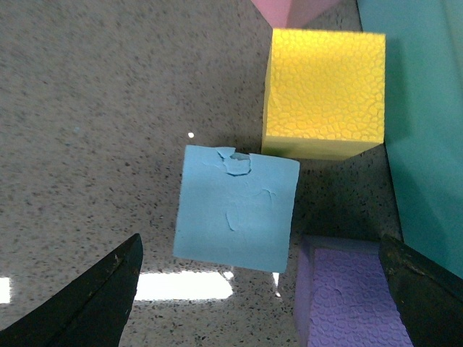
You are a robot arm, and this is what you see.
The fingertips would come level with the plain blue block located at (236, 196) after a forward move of 4.1cm.
